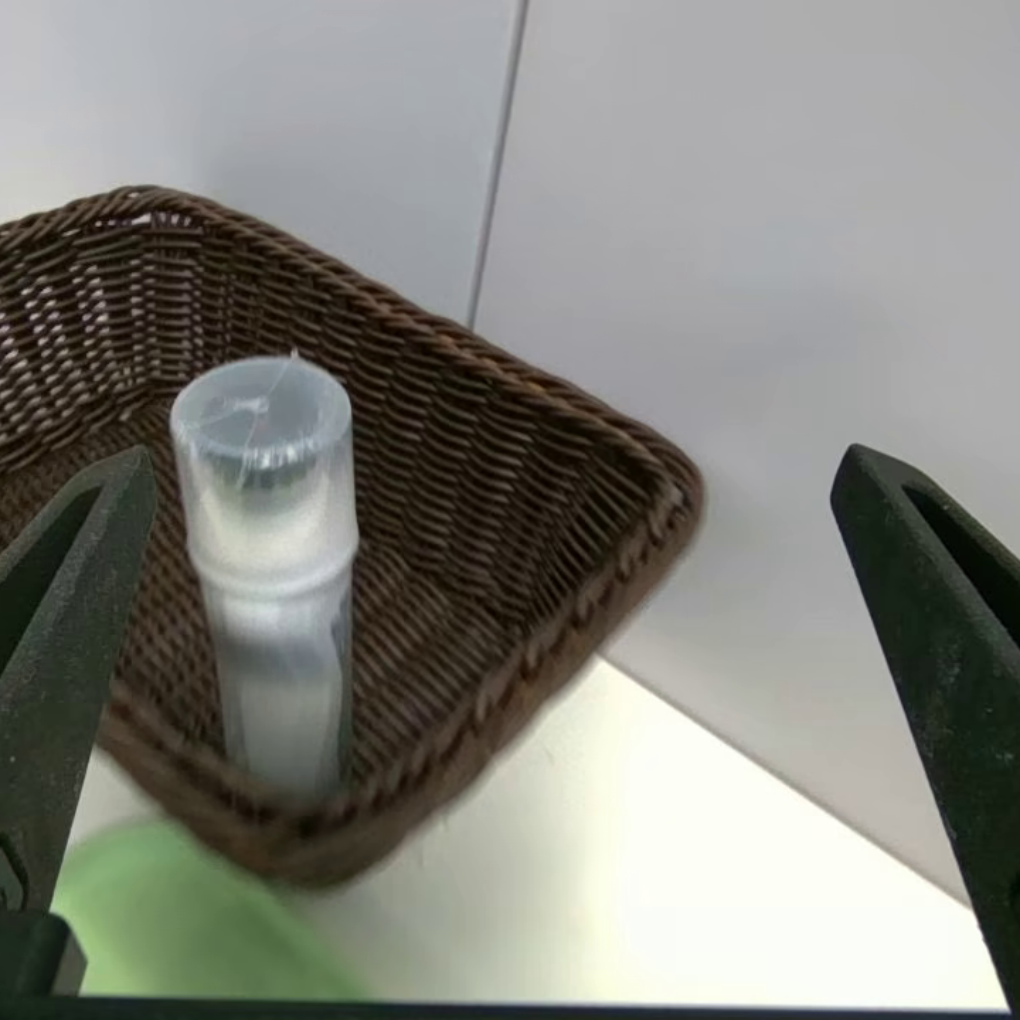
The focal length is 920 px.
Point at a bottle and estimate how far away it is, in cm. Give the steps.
Position in the image: (269, 568)
Opposite edges: (201, 594), (352, 577)
Apparent span = sqrt((352 - 201)^2 + (594 - 577)^2) = 152 px
Actual span: about 3.5 cm
Depth = focal length * actual span / apparent span = 920 * 3.5 / 152 = 21.2 cm
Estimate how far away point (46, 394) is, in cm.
40.3
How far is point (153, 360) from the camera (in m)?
0.43
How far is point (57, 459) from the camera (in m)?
0.41
